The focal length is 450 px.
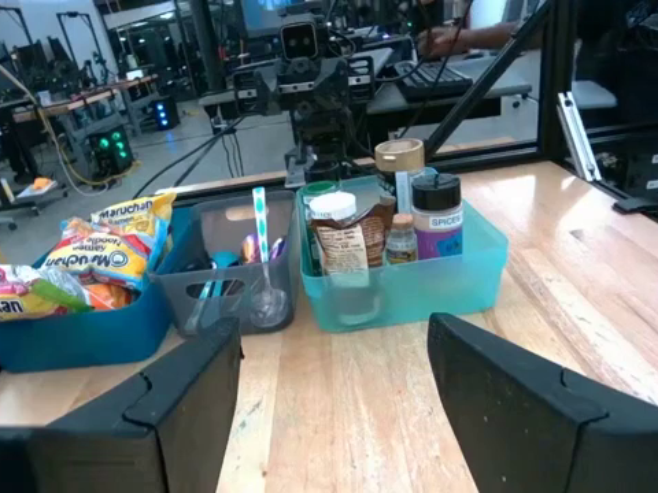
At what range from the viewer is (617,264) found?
0.461 metres

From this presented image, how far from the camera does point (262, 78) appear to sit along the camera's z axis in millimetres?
549

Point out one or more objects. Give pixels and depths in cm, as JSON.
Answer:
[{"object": "grey caddy", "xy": [239, 275], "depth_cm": 40.6}, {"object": "teal tray", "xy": [403, 280], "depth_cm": 39.1}]

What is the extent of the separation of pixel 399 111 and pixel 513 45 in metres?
0.369

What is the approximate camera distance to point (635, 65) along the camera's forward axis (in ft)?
2.474

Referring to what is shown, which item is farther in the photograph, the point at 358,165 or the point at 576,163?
the point at 358,165

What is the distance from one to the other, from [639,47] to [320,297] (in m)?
0.712

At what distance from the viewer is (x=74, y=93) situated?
4175 mm

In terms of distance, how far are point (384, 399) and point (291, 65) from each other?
0.428 metres

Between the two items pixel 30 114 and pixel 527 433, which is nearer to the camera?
pixel 527 433

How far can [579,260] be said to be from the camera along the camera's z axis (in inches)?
18.70

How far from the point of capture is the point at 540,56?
71.5cm

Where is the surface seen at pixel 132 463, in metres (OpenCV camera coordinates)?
(-0.023, 0.025, 0.049)

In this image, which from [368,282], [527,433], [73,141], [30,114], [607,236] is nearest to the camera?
[527,433]

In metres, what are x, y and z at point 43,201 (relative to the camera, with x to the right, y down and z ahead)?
(-2.790, -0.437, 4.082)

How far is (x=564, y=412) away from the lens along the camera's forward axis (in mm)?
63

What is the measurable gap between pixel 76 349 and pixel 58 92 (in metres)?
4.671

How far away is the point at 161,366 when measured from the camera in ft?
0.243
